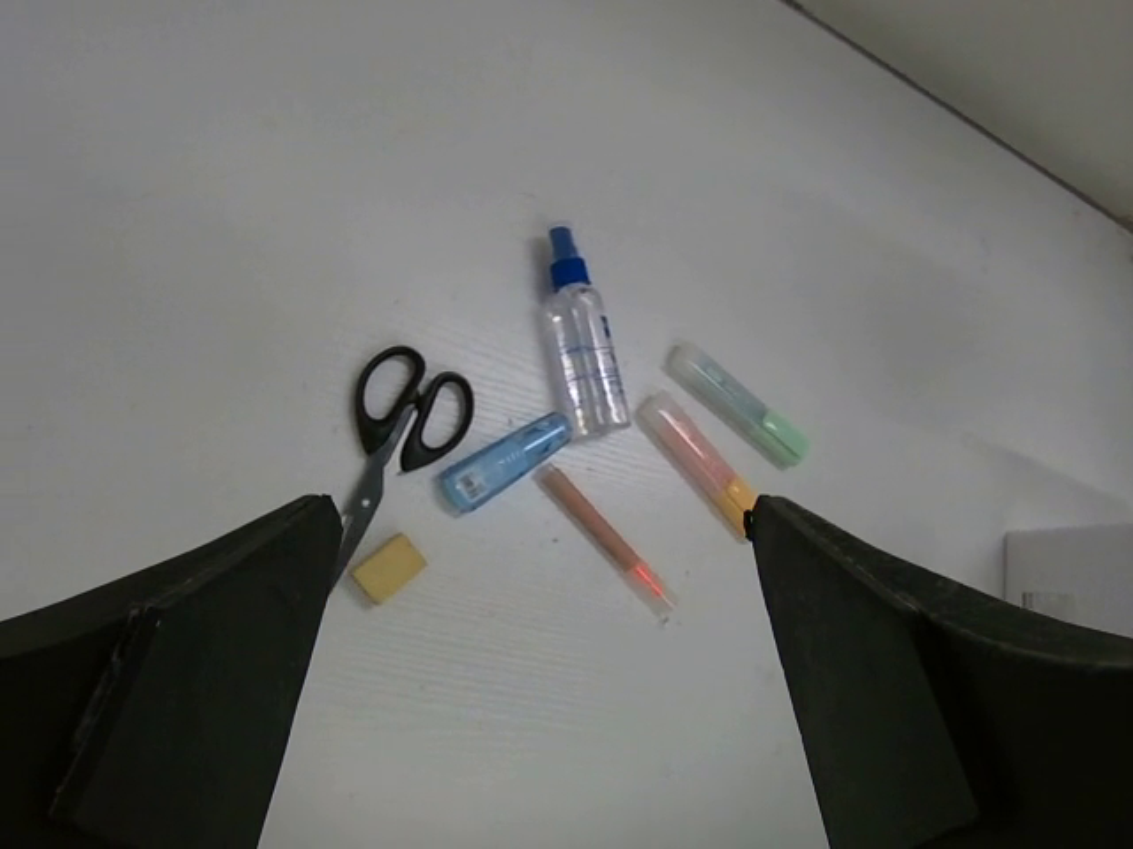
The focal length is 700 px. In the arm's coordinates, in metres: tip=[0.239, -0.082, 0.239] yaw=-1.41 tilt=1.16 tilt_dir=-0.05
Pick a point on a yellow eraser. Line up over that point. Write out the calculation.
Yellow eraser: pixel (395, 565)
Spot straight below the gripper: (369, 558)
Error right in the picture ≈ 0.014 m
Error up in the picture ≈ -0.003 m
Picture right, in the arm's axes = (cos(yaw), sin(yaw)) = (cos(-1.41), sin(-1.41)) = (0.160, -0.987)
Picture up, in the arm's axes = (-sin(yaw), cos(yaw)) = (0.987, 0.160)
Move = error right · picture right + error up · picture up = 0.014 · (0.160, -0.987) + (-0.003) · (0.987, 0.160) = (-0.001, -0.014) m
Goal = tip + move = (0.239, -0.082) + (-0.001, -0.014) = (0.238, -0.096) m
Length of the move = √((-0.001)² + (-0.014)²) = 0.014 m
Lined up to begin with (within 0.02 m)? 0.014 < 0.02, so yes
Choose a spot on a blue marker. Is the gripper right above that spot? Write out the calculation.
Blue marker: pixel (482, 476)
Spot straight below the gripper: (369, 558)
Error right in the picture ≈ 0.057 m
Error up in the picture ≈ 0.044 m
Picture right, in the arm's axes = (cos(yaw), sin(yaw)) = (cos(-1.41), sin(-1.41)) = (0.160, -0.987)
Picture up, in the arm's axes = (-sin(yaw), cos(yaw)) = (0.987, 0.160)
Move = error right · picture right + error up · picture up = 0.057 · (0.160, -0.987) + 0.044 · (0.987, 0.160) = (0.053, -0.049) m
Goal = tip + move = (0.239, -0.082) + (0.053, -0.049) = (0.292, -0.131) m
Length of the move = √(0.053² + (-0.049)²) = 0.072 m
Lined up (within 0.02 m)? 0.072 ≥ 0.02, so no
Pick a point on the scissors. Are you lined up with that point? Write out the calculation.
Scissors: pixel (379, 432)
Spot straight below the gripper: (369, 558)
Error right in the picture ≈ 0.003 m
Error up in the picture ≈ 0.065 m
Picture right, in the arm's axes = (cos(yaw), sin(yaw)) = (cos(-1.41), sin(-1.41)) = (0.160, -0.987)
Picture up, in the arm's axes = (-sin(yaw), cos(yaw)) = (0.987, 0.160)
Move = error right · picture right + error up · picture up = 0.003 · (0.160, -0.987) + 0.065 · (0.987, 0.160) = (0.065, 0.007) m
Goal = tip + move = (0.239, -0.082) + (0.065, 0.007) = (0.304, -0.075) m
Length of the move = √(0.065² + 0.007²) = 0.065 m
Lined up (within 0.02 m)? 0.065 ≥ 0.02, so no
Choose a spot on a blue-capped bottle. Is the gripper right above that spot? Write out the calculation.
Blue-capped bottle: pixel (576, 326)
Spot straight below the gripper: (369, 558)
Error right in the picture ≈ 0.108 m
Error up in the picture ≈ 0.135 m
Picture right, in the arm's axes = (cos(yaw), sin(yaw)) = (cos(-1.41), sin(-1.41)) = (0.160, -0.987)
Picture up, in the arm's axes = (-sin(yaw), cos(yaw)) = (0.987, 0.160)
Move = error right · picture right + error up · picture up = 0.108 · (0.160, -0.987) + 0.135 · (0.987, 0.160) = (0.151, -0.085) m
Goal = tip + move = (0.239, -0.082) + (0.151, -0.085) = (0.390, -0.167) m
Length of the move = √(0.151² + (-0.085)²) = 0.173 m
Lined up (within 0.02 m)? 0.173 ≥ 0.02, so no
